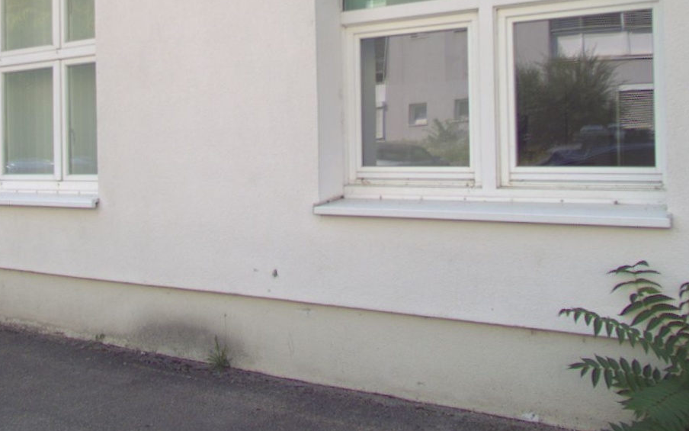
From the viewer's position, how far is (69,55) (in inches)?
219

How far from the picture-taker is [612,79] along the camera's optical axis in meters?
3.98

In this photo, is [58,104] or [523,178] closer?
[523,178]

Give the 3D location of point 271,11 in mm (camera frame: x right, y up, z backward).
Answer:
(-425, 1159, -4357)

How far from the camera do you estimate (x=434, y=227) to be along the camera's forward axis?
4.03 m

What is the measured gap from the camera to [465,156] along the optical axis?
4.36 m

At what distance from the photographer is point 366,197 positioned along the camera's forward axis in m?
4.54

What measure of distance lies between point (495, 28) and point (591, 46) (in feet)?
1.55

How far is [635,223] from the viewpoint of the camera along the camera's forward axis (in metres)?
3.59

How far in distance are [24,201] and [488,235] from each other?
3754 millimetres

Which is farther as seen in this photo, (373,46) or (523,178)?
(373,46)

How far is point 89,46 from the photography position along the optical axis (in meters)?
5.48

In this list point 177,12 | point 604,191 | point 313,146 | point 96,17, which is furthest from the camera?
point 96,17

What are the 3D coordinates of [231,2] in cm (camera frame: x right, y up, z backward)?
(-68, 125, -447)

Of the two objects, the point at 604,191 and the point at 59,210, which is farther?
the point at 59,210

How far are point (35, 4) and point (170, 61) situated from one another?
2.25m

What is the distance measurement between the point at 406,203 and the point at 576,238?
3.38ft

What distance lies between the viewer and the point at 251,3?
442 centimetres

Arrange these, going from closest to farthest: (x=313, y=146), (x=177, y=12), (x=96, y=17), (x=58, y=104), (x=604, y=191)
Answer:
(x=604, y=191) < (x=313, y=146) < (x=177, y=12) < (x=96, y=17) < (x=58, y=104)

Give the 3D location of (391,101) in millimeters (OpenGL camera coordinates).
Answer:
(270, 659, -4533)

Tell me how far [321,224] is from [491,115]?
1.08 meters

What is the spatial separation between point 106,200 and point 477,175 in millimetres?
2480

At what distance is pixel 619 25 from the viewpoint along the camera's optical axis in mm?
3959
